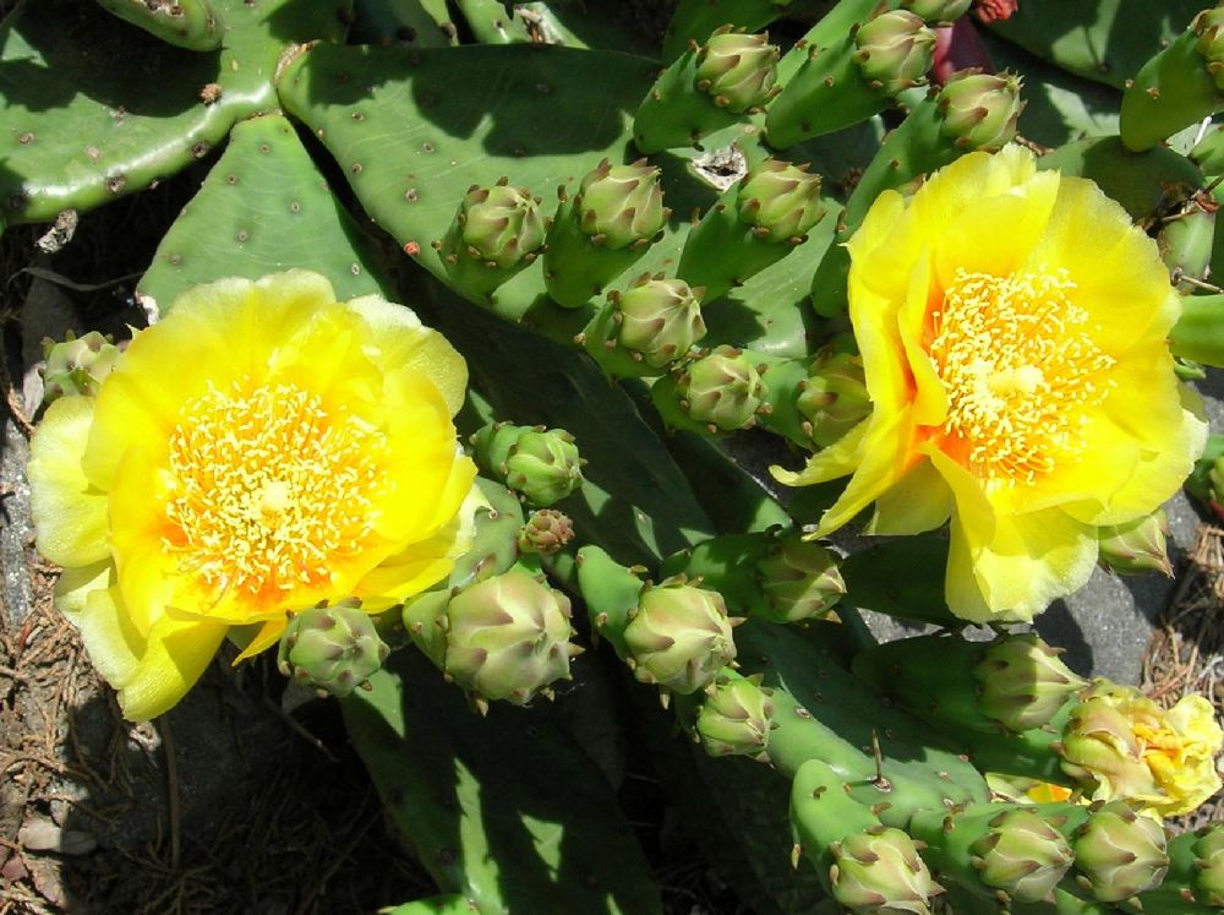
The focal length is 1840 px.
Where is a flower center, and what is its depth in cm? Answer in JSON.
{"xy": [268, 489], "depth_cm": 34.2}
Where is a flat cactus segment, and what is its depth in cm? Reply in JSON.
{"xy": [463, 129], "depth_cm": 42.8}
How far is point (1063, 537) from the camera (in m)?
0.347
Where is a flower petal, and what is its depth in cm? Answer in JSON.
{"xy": [66, 486], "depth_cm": 32.9}
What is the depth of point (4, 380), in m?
0.476
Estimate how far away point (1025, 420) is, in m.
0.349
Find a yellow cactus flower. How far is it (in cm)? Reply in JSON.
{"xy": [1009, 379], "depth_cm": 35.0}
